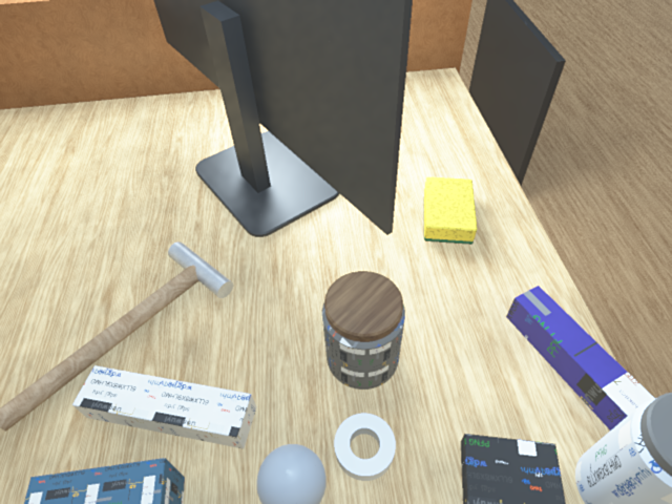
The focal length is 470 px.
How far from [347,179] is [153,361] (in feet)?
1.06

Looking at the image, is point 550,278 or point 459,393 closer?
point 459,393

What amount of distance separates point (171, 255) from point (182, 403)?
23.4 centimetres

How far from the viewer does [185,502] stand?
474 mm

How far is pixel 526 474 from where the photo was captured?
455mm

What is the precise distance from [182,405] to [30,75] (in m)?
0.78

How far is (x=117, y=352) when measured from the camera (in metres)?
0.59

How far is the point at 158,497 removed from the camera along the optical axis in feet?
1.36

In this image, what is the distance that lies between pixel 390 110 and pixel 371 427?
322 millimetres

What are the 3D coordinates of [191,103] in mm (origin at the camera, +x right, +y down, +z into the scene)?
(-291, -299, 945)

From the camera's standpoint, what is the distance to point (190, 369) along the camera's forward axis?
1.865ft

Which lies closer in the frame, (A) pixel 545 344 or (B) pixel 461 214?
(A) pixel 545 344

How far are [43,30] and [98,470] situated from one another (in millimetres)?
796

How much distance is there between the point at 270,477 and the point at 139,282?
35.3cm

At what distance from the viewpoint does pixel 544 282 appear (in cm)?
63.3

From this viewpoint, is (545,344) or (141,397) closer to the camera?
(141,397)

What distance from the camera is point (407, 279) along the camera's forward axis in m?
0.64

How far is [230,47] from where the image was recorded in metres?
0.57

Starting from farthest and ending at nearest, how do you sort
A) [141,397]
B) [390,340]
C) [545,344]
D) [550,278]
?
1. [550,278]
2. [545,344]
3. [141,397]
4. [390,340]

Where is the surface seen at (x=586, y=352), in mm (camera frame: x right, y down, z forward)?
(276, 110, 516)

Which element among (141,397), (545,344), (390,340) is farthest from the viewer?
(545,344)

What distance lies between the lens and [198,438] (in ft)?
1.66

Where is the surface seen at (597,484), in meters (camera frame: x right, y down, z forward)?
(0.238, 0.212, 0.427)
